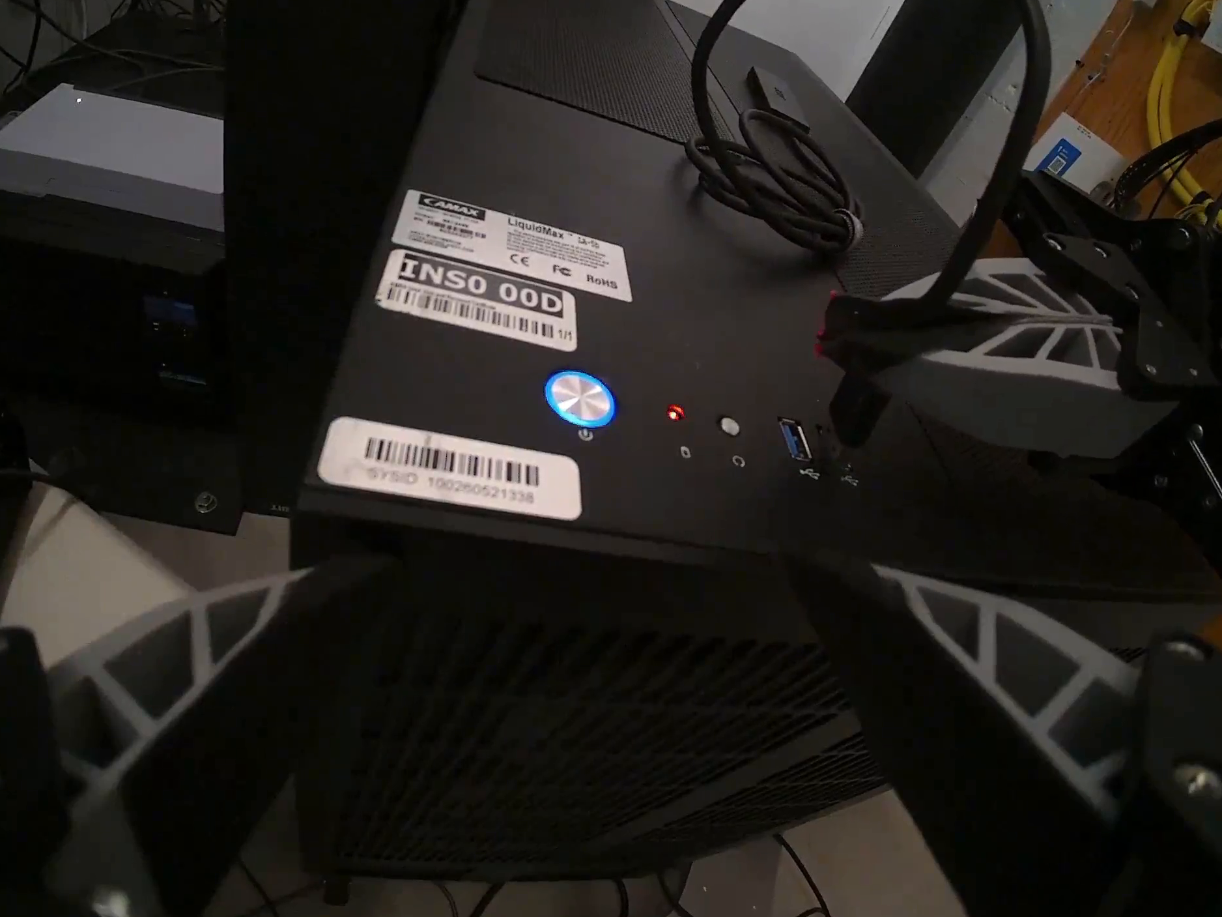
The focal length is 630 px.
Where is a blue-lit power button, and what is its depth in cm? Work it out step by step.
Location: (580, 400)
Endpoints: (547, 382), (614, 416)
Span in the image = √((614 − 547)² + (416 − 382)²) = 75 px
Physical span ≈ 1.8 cm
Depth = focal length × physical span ÷ span in the image = 630 × 1.8 ÷ 75 = 15.1 cm
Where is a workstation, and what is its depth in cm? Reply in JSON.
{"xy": [475, 373], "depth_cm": 14.4}
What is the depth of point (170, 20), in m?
1.00
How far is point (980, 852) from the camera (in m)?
0.06
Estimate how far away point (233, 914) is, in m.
0.47
